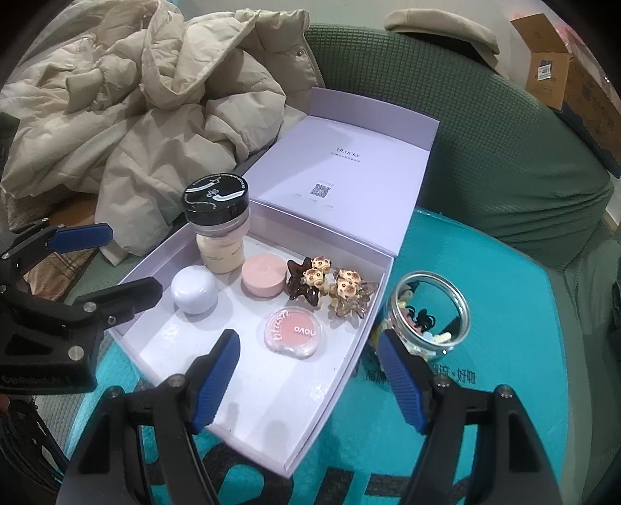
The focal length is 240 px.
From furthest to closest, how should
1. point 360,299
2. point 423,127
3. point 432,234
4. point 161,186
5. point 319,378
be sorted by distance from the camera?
point 432,234 > point 423,127 > point 161,186 > point 360,299 > point 319,378

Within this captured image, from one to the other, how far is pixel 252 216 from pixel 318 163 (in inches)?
4.50

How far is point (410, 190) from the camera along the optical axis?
274mm

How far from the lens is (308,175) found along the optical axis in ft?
0.95

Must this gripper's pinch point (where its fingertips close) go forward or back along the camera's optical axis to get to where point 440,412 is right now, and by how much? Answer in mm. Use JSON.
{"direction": "back", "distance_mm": 72}

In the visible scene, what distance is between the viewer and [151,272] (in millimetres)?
219

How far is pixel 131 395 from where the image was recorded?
0.06 metres

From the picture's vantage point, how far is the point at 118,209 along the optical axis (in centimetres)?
24.0

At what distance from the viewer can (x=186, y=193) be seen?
7.96 inches

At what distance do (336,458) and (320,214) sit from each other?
24.7 cm

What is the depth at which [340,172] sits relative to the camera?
290 millimetres

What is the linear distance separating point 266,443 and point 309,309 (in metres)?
0.14

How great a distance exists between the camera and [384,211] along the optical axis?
0.26 meters

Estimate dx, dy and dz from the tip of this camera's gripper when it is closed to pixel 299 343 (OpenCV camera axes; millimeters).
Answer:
(-8, 33, 89)

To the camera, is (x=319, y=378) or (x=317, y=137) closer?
(x=319, y=378)

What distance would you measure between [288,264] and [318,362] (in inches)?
4.09

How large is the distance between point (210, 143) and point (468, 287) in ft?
1.34

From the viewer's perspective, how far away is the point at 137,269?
0.654 feet

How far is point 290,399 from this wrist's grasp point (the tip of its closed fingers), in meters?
0.10

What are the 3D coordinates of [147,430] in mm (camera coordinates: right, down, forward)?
(-151, 152, 147)

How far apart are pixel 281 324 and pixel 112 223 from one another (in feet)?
0.89

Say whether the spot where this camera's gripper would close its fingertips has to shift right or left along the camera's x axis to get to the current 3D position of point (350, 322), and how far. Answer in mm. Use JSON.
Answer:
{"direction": "right", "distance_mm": 44}

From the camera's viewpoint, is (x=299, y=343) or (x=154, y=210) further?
(x=154, y=210)

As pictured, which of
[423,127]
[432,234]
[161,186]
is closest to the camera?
[161,186]

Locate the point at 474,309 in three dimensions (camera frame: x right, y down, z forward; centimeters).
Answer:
(22.5, 5.4, 26.2)

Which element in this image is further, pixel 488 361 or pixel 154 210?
pixel 154 210

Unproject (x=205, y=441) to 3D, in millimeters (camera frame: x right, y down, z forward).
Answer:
(-89, 150, 155)
